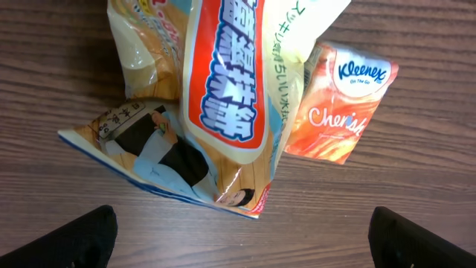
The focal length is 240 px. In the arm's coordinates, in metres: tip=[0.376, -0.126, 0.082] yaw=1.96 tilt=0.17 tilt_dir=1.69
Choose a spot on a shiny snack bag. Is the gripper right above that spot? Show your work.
Shiny snack bag: at (192, 138)
Where the gripper would land: (227, 175)
Error right in the image ≈ -0.016 m
Error up in the image ≈ 0.013 m
Image right, in the arm's axes = (cos(yaw), sin(yaw)) = (cos(1.96), sin(1.96)) = (-0.379, 0.925)
Image up, in the arm's axes = (-sin(yaw), cos(yaw)) = (-0.925, -0.379)
Move = error right * image right + error up * image up = -0.016 * (-0.379, 0.925) + 0.013 * (-0.925, -0.379) = (-0.006, -0.020) m
New position = tip + move = (0.376, -0.126) + (-0.006, -0.020) = (0.370, -0.146) m
Length of the move = sqrt((-0.006)^2 + (-0.020)^2) = 0.021 m
Lined up (within 0.02 m)? 0.021 >= 0.02, so no
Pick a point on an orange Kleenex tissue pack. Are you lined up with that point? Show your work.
Orange Kleenex tissue pack: at (349, 75)
Where the gripper would land: (227, 175)
Error right in the image ≈ 0.076 m
Error up in the image ≈ 0.039 m
Image right, in the arm's axes = (cos(yaw), sin(yaw)) = (cos(1.96), sin(1.96)) = (-0.379, 0.925)
Image up, in the arm's axes = (-sin(yaw), cos(yaw)) = (-0.925, -0.379)
Move = error right * image right + error up * image up = 0.076 * (-0.379, 0.925) + 0.039 * (-0.925, -0.379) = (-0.065, 0.056) m
New position = tip + move = (0.376, -0.126) + (-0.065, 0.056) = (0.311, -0.070) m
Length of the move = sqrt((-0.065)^2 + 0.056^2) = 0.086 m
Lined up (within 0.02 m)? 0.086 >= 0.02, so no
